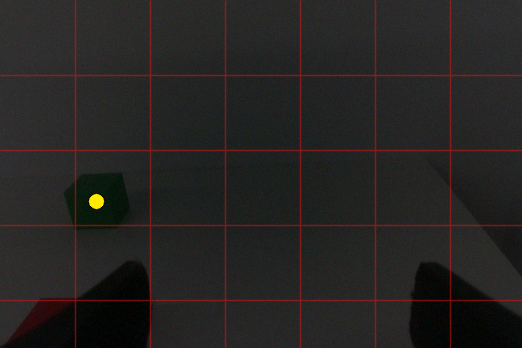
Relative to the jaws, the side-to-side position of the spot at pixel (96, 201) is 19.5 cm left.
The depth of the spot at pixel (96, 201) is 50.8 cm.
